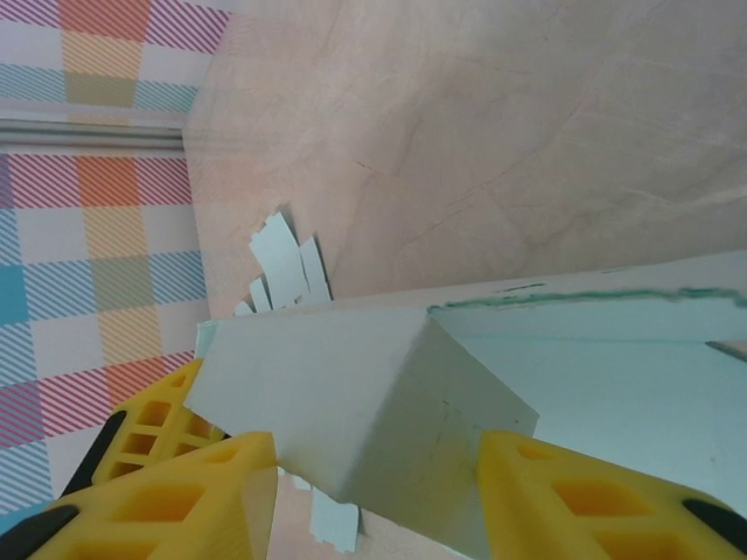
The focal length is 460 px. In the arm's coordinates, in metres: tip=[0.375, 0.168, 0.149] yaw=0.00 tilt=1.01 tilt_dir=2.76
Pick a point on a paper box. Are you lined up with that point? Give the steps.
Paper box: pixel (350, 397)
Where the gripper would land if it went straight down: (375, 454)
Offset right in the picture: about -0.002 m
Offset up in the picture: about 0.012 m
Picture right, in the arm's axes = (cos(yaw), sin(yaw)) = (cos(0.00), sin(0.00)) = (1.000, 0.000)
Picture up, in the arm's axes = (-sin(yaw), cos(yaw)) = (0.000, 1.000)
Move = offset right * picture right + offset up * picture up = -0.002 * (1.000, 0.000) + 0.012 * (0.000, 1.000) = (-0.002, 0.012) m
New position = tip + move = (0.375, 0.168) + (-0.002, 0.012) = (0.373, 0.180) m
Length of the move = sqrt((-0.002)^2 + 0.012^2) = 0.012 m
Lined up (within 0.02 m)? 0.012 < 0.02, so yes
